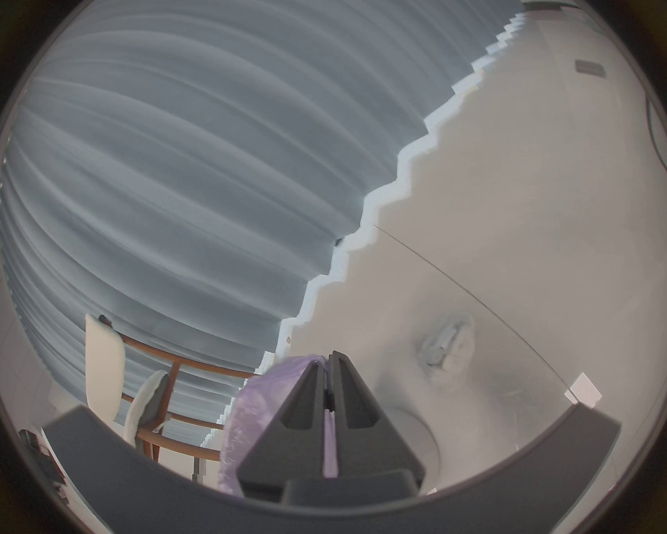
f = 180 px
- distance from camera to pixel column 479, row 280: 23.1 centimeters
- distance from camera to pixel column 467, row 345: 17.9 centimeters
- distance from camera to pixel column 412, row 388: 24.7 centimeters
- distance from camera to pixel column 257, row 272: 57.6 centimeters
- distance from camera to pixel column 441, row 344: 17.5 centimeters
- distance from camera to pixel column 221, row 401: 85.6 centimeters
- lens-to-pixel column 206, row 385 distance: 75.6 centimeters
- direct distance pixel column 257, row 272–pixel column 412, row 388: 53.8 centimeters
